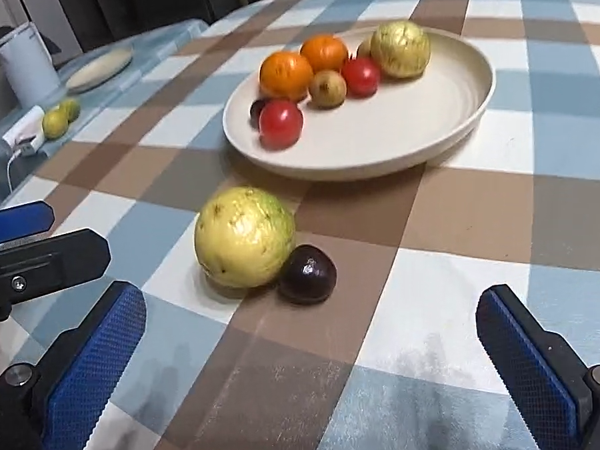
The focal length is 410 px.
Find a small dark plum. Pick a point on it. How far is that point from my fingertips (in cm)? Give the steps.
Where the fingertips would meet: pixel (312, 290), depth ≈ 12.9 cm
Small dark plum: pixel (308, 274), depth ≈ 17.8 cm
Forward = object depth - fingertip depth = 17.8 - 12.9 = 4.9 cm
Right of the fingertips ≈ -0.2 cm
Down from the fingertips ≈ 0.6 cm
Straight-line distance = √(forward² + right² + down²) = √(4.9² + (-0.2)² + 0.6²) = 4.9 cm
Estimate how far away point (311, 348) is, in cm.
16.9
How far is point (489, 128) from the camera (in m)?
0.254
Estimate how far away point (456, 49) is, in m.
0.304
